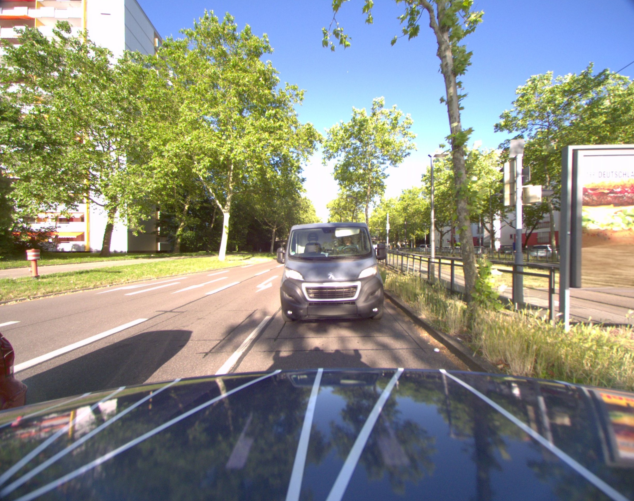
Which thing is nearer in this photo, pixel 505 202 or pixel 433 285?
pixel 505 202

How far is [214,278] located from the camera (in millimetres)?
14129

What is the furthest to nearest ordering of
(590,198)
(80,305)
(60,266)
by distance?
(60,266) > (80,305) > (590,198)

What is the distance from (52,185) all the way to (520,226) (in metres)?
22.7

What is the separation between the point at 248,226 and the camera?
54.1 m

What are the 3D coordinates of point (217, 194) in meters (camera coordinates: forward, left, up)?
(26.53, 11.08, 6.26)

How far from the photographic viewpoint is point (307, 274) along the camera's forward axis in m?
4.41

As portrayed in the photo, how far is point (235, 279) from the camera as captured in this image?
13.5 metres

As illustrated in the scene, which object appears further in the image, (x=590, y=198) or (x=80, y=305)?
(x=80, y=305)

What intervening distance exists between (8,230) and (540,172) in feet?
124

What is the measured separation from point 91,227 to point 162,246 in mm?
9915

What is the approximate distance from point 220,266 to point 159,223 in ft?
79.4

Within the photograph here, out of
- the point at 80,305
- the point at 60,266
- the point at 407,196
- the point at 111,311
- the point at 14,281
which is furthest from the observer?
the point at 407,196

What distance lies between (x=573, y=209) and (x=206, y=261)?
22.6 meters

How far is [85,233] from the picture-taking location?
36.1 metres

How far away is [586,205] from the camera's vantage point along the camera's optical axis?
10.2ft

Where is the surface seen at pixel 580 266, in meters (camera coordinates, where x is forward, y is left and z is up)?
(3.14, -3.53, -0.22)

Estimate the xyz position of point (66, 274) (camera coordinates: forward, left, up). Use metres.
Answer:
(11.88, 12.37, -1.16)

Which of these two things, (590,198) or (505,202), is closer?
(590,198)

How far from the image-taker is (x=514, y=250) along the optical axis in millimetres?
5524

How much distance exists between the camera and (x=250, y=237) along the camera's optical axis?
54.1 metres

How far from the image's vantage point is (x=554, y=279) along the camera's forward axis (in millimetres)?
3425

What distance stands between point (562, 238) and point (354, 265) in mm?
3072
